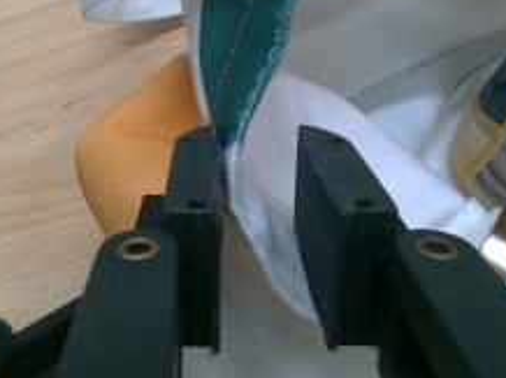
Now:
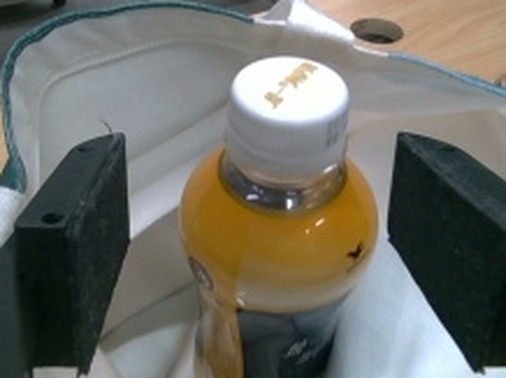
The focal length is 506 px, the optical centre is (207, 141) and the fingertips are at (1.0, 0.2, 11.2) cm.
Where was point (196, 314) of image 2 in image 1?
[452, 86]
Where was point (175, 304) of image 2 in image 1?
[421, 79]
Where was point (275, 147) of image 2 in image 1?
out of view
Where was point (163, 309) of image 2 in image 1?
[406, 84]
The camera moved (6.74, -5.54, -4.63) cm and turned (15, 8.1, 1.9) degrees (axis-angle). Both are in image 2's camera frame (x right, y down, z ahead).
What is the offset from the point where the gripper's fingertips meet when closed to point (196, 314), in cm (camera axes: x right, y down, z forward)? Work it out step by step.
Same point in image 1: (452, 86)
Lens distortion: small
Corrected for the turn = (452, 86) rotated by (-15, -8.1, -1.9) degrees = (370, 212)
Disparity in x = 370 - 196 = 174 px
Pixels from centre = 370 - 207 = 163 px
Depth = (focal length * move right - pixels from centre * move ahead) / disparity = (506 * 6.74 - 163 * (-4.63)) / 174 = (3410.44 - (-754.69)) / 174 = 4165.13 / 174 = 23.9 cm
Right of the camera = (x - centre x) * depth / focal length = (196 - 207) * 23.9 / 506 = -0.5 cm
Down from the camera = (y - centre y) * depth / focal length = (314 - 141) * 23.9 / 506 = 8.2 cm
Offset = (right, down, depth) - fingertips = (-0.5, 8.2, 23.9) - (1.0, 0.2, 11.2) = (-1.5, 8.0, 12.7) cm
Between the fingers? no
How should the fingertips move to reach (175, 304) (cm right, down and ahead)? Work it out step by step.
Same point in image 1: (421, 79)
Lens distortion: small
Corrected for the turn = (421, 79) rotated by (-15, -8.1, -1.9) degrees = (341, 207)
Disparity in x = 341 - 175 = 166 px
Pixels from centre = 341 - 207 = 134 px
Depth = (focal length * move right - pixels from centre * move ahead) / disparity = (506 * 6.74 - 134 * (-4.63)) / 166 = (3410.44 - (-620.42)) / 166 = 4030.86 / 166 = 24.3 cm
Right of the camera = (x - centre x) * depth / focal length = (175 - 207) * 24.3 / 506 = -1.5 cm
Down from the camera = (y - centre y) * depth / focal length = (304 - 141) * 24.3 / 506 = 7.8 cm
Offset = (right, down, depth) - fingertips = (-1.5, 7.8, 24.3) - (1.0, 0.2, 11.2) = (-2.5, 7.6, 13.1) cm
Between the fingers? no
